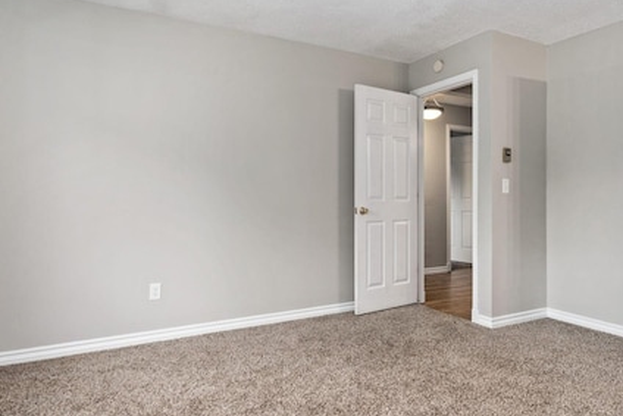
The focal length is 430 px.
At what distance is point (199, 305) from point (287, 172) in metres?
1.29

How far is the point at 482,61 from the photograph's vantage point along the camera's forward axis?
3486 millimetres

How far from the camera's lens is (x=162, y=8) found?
3148mm

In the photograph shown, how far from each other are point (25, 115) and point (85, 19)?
770 mm

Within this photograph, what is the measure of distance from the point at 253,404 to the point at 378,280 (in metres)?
1.98

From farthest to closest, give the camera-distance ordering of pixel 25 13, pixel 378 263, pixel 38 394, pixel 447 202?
pixel 447 202 > pixel 378 263 > pixel 25 13 > pixel 38 394

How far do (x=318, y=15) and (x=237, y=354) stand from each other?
2.51 meters

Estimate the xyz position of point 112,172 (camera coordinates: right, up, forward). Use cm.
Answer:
(-139, 25, 313)

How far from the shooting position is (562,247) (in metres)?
3.64

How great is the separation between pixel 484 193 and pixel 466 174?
3866 mm

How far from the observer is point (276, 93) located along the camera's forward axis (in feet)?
12.2

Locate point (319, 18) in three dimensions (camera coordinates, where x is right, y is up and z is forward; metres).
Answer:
(0.07, 1.45, 3.28)

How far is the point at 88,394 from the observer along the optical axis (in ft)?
7.87

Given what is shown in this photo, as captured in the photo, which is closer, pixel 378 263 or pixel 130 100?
pixel 130 100

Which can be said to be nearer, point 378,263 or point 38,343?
point 38,343

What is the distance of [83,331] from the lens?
307 cm

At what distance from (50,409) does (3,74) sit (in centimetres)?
205

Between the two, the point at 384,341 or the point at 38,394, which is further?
the point at 384,341

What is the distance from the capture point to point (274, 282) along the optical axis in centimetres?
371

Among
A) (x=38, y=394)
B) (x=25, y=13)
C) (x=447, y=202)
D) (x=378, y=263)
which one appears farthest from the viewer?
(x=447, y=202)

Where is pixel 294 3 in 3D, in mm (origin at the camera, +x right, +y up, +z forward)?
(-111, 1447, 3045)

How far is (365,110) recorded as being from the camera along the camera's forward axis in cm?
384

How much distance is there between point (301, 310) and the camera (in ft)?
12.5
